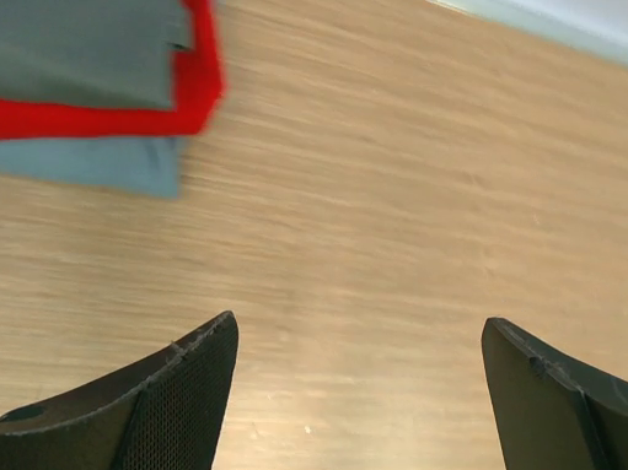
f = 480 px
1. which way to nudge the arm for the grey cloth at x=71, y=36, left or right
left
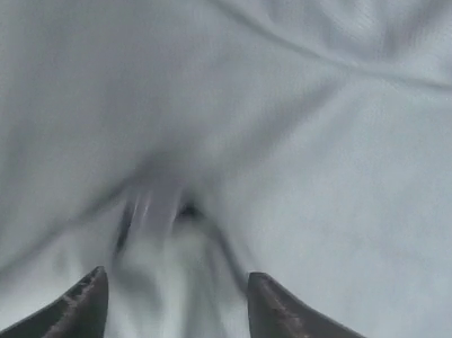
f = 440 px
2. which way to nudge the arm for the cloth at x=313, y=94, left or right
right
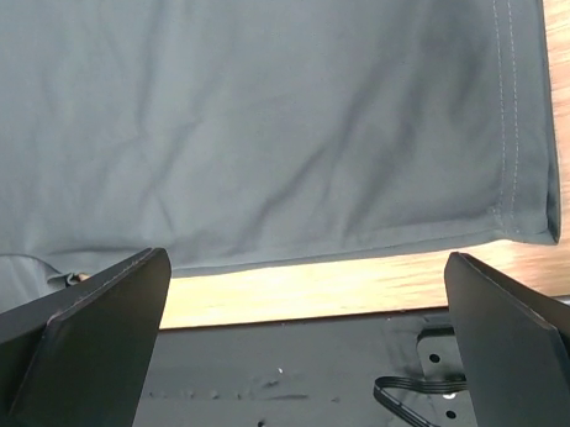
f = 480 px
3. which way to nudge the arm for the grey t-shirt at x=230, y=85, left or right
left
